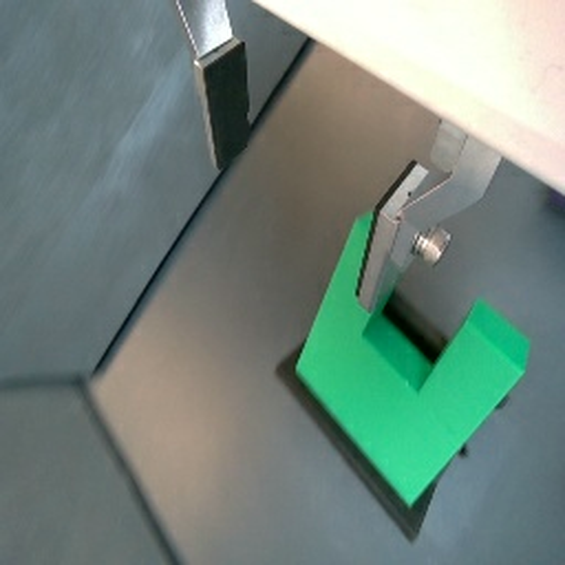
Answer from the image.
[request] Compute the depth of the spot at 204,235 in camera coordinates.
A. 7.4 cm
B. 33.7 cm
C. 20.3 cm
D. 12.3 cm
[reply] B
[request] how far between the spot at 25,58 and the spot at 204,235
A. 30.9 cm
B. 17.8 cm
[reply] B
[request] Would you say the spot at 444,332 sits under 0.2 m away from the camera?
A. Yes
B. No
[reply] B
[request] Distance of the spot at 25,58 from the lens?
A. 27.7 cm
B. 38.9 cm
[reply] A
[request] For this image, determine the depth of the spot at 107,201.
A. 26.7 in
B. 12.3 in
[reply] B
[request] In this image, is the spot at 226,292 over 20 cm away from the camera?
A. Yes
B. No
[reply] A
